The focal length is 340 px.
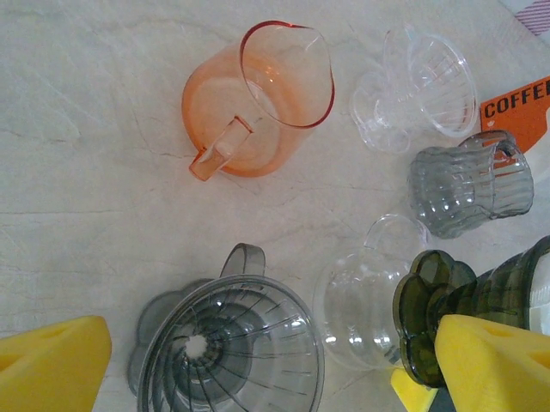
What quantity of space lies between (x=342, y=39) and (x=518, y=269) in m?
0.311

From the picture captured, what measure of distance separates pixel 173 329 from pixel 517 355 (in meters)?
0.147

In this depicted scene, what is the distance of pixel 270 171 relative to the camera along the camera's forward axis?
302 millimetres

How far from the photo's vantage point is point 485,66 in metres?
0.541

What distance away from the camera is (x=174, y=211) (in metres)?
0.253

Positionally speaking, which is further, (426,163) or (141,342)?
(426,163)

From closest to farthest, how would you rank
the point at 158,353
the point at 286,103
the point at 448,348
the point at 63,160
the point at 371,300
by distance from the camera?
the point at 448,348
the point at 158,353
the point at 63,160
the point at 286,103
the point at 371,300

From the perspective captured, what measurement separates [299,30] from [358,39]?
0.198m

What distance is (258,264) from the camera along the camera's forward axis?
197 mm

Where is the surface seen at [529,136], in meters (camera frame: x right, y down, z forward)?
(0.338, -0.093, 0.434)

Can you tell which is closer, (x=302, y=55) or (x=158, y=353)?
(x=158, y=353)

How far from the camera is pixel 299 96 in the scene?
0.288m

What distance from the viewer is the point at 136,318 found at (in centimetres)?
22.8

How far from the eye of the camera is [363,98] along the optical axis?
0.377 meters

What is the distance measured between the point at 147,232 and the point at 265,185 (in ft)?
0.352

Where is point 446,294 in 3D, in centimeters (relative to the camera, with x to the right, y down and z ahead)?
(12.1, 6.0, 23.0)

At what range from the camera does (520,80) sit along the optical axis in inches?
23.50

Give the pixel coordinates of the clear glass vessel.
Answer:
[365, 296]
